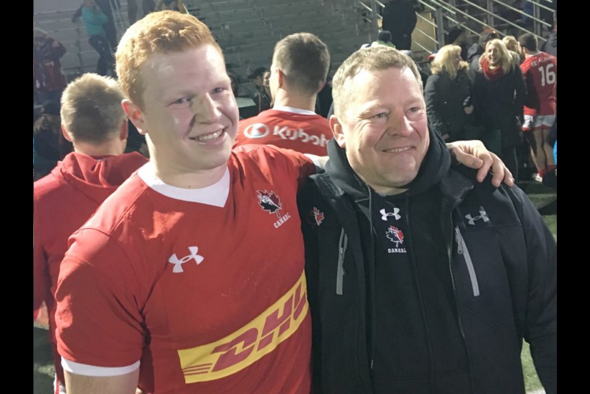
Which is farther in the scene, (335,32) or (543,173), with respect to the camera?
(543,173)

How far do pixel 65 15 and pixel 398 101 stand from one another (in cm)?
198

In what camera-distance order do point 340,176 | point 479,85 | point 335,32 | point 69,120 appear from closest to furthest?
1. point 340,176
2. point 69,120
3. point 335,32
4. point 479,85

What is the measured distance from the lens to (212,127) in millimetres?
1104

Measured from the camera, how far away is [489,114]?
4.18 metres

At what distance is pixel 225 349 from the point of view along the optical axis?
3.64ft

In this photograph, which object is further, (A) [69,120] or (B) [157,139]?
(A) [69,120]

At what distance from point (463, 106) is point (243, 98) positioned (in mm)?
1722

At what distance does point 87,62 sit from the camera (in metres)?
2.79

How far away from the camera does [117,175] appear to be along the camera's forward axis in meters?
1.67

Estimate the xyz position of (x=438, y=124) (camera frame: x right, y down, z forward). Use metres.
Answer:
(1.05, -0.53, 3.84)

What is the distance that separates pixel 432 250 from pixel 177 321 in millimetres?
609

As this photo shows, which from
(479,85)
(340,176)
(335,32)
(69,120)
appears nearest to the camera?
(340,176)

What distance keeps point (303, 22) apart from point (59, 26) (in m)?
1.30

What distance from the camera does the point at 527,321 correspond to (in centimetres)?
130

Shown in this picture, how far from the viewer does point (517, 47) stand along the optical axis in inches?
166

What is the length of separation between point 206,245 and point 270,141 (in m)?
1.15

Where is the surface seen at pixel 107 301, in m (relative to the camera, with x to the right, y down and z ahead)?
(-0.35, 0.20, 0.99)

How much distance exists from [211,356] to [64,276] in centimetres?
34

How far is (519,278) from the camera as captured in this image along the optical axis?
4.06 feet

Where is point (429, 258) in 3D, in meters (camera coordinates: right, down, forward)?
(0.32, 0.14, 1.25)

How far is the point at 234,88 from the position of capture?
9.99 feet

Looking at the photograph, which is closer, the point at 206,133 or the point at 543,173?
the point at 206,133
